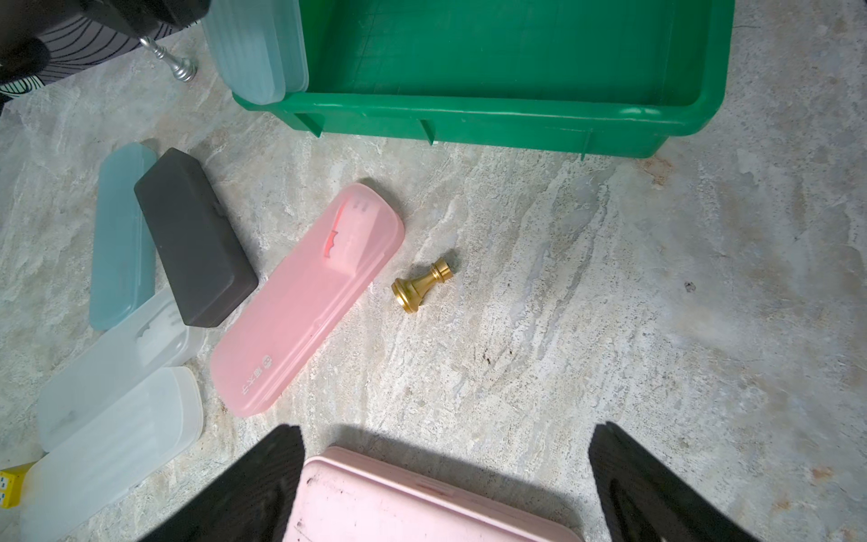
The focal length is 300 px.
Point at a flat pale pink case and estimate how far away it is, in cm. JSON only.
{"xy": [422, 507], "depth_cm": 19.3}
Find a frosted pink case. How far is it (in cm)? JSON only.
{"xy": [305, 301], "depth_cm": 25.7}
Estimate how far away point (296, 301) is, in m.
0.261
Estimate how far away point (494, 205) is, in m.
0.247
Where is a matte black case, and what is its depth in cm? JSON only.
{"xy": [192, 235], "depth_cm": 29.8}
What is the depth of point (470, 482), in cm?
21.4
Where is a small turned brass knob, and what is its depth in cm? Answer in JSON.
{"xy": [420, 286], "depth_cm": 23.2}
